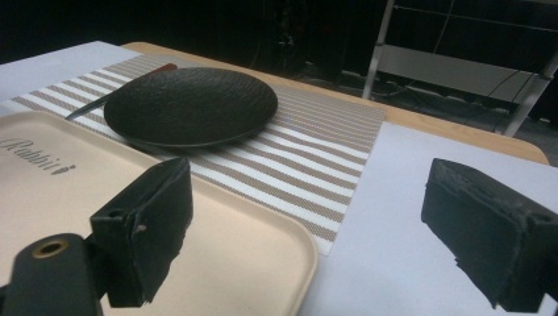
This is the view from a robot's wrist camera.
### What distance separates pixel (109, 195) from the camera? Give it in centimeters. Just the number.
25.2

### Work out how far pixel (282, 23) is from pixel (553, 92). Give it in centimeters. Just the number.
168.2

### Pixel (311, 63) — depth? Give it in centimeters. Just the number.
223.4

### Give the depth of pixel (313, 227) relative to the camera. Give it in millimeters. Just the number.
242

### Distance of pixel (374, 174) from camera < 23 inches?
yes

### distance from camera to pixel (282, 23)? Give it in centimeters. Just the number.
188.1

